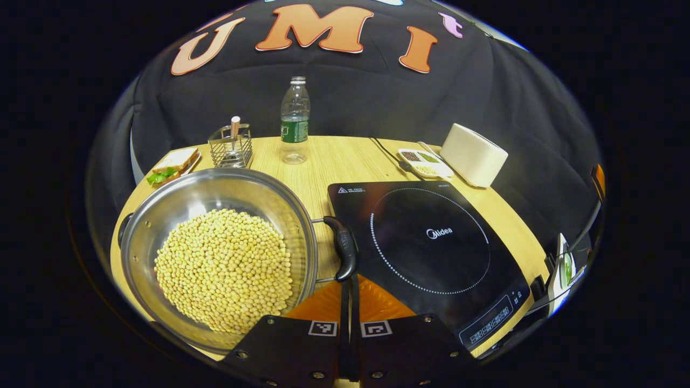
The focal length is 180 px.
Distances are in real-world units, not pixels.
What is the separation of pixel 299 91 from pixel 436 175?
391 mm

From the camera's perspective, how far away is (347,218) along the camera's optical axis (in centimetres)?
20.3

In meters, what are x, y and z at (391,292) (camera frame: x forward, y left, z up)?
(0.132, -0.043, -0.099)

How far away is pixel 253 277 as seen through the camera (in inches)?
6.05

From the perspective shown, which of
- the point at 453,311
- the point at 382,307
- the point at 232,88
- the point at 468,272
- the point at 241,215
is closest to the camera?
the point at 382,307

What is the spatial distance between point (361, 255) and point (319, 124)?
21.17 inches

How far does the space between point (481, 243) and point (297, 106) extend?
0.422m

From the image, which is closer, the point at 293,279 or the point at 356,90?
the point at 293,279

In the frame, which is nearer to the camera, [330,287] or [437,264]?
[330,287]

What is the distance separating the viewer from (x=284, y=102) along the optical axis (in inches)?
11.46

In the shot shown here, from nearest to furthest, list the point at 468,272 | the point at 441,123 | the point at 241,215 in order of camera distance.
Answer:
the point at 468,272, the point at 241,215, the point at 441,123

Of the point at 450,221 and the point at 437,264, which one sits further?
the point at 450,221

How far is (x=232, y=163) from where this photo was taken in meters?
0.309

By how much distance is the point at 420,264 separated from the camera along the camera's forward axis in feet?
0.516

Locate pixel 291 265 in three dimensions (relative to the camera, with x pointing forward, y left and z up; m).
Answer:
(0.175, 0.061, -0.088)

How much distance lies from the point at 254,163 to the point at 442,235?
0.416m

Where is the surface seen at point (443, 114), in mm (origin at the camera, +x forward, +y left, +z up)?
(488, -359, 343)

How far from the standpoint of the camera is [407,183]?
10.95 inches

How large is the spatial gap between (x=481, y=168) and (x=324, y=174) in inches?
17.23

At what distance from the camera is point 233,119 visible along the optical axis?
21.5 centimetres

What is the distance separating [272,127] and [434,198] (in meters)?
0.559

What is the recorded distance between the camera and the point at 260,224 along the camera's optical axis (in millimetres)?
211

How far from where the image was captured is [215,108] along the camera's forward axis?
0.394 meters
